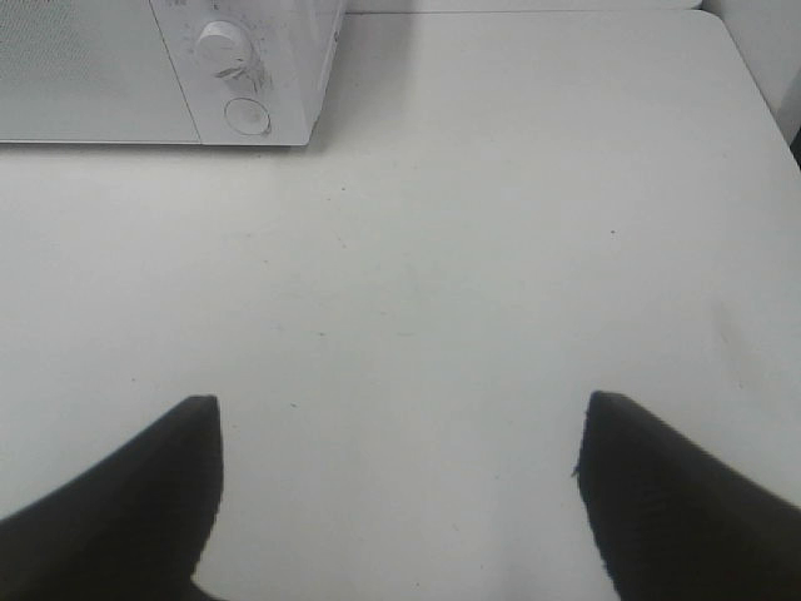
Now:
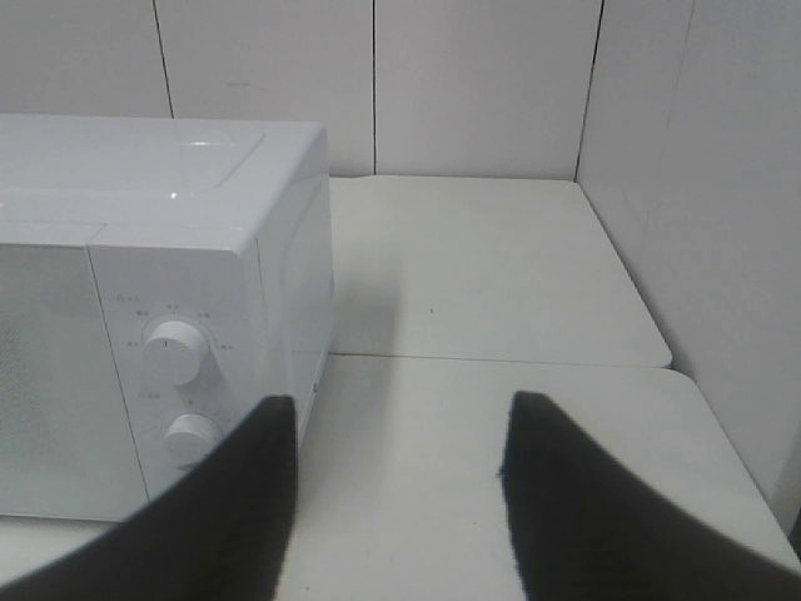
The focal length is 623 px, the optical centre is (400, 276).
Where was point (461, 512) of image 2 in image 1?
[479, 136]
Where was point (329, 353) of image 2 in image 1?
[347, 13]
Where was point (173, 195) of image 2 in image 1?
out of view
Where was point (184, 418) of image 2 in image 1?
[213, 25]
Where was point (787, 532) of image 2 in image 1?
[787, 144]
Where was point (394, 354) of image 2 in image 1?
[415, 11]
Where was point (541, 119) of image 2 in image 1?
out of view
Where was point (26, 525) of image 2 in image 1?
[88, 155]
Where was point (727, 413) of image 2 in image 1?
[749, 43]
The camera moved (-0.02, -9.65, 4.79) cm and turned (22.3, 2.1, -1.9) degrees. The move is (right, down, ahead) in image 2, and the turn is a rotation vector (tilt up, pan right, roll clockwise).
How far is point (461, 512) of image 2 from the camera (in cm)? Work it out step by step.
Same point in image 1: (479, 136)
Lens distortion: small
Without the rotation = (479, 136) rotated by (-22.3, -2.1, 1.9) degrees = (455, 384)
Disparity in y = 384 - 512 = -128 px
Pixels from centre = 384 - 276 = 108 px
Depth = (focal length × move down - pixels from centre × move ahead) / disparity = (623 × (-9.65) - 108 × 4.79) / (-128) = (-6011.95 - 517.32) / (-128) = -6529.27 / (-128) = 51.0 cm
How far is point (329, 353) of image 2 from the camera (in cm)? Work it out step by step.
Same point in image 1: (347, 13)
Lens distortion: small
Without the rotation = (347, 13) rotated by (-22.3, -2.1, 1.9) degrees = (333, 267)
Disparity in y = 267 - 353 = -86 px
Pixels from centre = 267 - 276 = -9 px
Depth = (focal length × move down - pixels from centre × move ahead) / disparity = (623 × (-9.65) - (-9) × 4.79) / (-86) = (-6011.95 - (-43.11)) / (-86) = -5968.84 / (-86) = 69.4 cm
